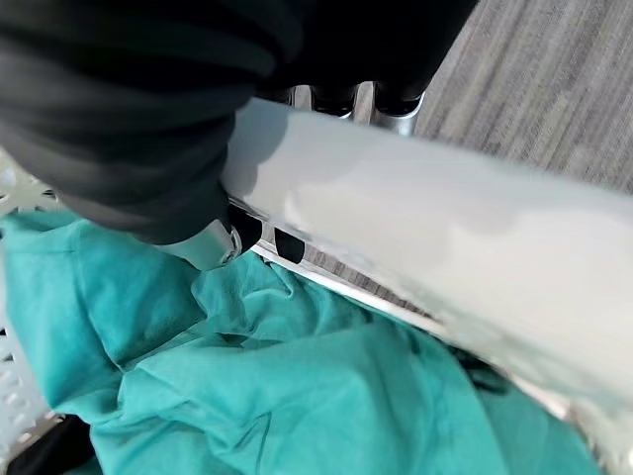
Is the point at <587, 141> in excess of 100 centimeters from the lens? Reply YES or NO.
NO
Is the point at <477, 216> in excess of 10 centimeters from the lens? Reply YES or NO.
NO
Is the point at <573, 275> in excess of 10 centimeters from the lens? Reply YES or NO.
NO
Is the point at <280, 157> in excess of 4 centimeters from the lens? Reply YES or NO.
YES
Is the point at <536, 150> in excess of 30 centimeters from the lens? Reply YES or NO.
YES
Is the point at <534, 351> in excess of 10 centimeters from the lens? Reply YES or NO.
NO
